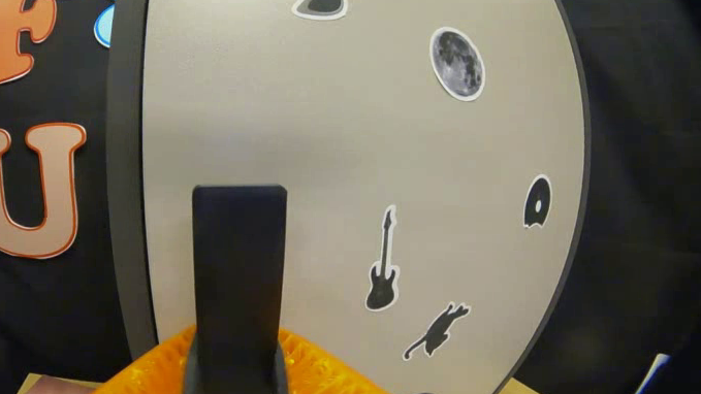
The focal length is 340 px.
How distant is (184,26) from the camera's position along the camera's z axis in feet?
0.343

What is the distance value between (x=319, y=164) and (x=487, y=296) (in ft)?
0.553

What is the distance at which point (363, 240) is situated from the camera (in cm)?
15.9

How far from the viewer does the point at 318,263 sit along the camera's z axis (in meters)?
0.150

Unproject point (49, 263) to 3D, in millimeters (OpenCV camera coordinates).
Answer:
(-500, 143, 398)

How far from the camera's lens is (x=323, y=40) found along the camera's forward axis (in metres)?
0.133

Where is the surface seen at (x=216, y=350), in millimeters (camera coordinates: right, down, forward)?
(-44, 65, 105)

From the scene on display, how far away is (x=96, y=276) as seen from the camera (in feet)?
1.449

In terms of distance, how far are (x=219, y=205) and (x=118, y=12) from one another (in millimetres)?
98

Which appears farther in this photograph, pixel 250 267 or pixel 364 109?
pixel 364 109

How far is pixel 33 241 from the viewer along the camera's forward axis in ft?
1.254

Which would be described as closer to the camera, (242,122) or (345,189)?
(242,122)

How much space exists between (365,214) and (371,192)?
1.2cm

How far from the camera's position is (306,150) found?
0.137m

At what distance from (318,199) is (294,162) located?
0.069ft

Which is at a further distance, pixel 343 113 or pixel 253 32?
pixel 343 113

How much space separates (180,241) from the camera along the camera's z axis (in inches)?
4.65
